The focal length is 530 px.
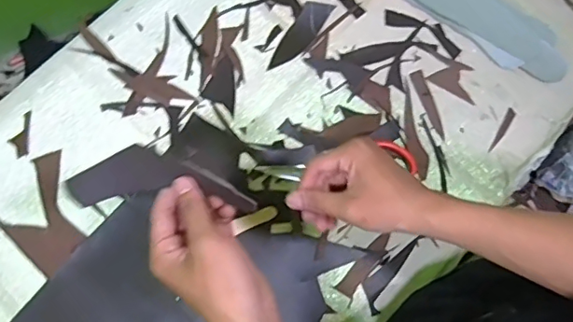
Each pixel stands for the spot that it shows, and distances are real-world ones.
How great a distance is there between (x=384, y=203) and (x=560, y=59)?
0.469 meters

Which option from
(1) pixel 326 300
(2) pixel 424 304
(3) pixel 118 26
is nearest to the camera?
(2) pixel 424 304

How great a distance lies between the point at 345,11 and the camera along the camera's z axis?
0.765 m

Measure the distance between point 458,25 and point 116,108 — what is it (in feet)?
1.659

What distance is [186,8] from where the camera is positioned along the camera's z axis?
76.2 centimetres

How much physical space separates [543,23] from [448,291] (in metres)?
0.454

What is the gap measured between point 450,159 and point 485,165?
0.167ft

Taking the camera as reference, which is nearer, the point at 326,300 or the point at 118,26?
the point at 326,300

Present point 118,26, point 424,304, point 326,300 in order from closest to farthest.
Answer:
1. point 424,304
2. point 326,300
3. point 118,26

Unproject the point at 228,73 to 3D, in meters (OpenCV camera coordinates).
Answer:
(-0.082, -0.126, 0.741)

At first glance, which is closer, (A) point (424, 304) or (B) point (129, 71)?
(A) point (424, 304)

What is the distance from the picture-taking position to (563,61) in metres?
0.757

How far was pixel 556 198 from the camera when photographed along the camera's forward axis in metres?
1.399

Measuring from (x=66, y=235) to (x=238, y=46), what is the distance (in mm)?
342

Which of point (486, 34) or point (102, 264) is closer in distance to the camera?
point (102, 264)

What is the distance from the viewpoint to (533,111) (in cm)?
74.3

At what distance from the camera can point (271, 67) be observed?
0.746 metres

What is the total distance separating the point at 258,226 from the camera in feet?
2.278

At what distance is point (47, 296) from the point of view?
67.6 cm

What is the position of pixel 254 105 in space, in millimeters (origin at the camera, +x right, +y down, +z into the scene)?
(-45, -79, 738)

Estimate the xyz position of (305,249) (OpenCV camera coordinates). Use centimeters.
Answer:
(2.5, 11.3, 69.5)

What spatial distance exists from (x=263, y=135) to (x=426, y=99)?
0.780ft

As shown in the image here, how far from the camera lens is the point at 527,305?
445 millimetres
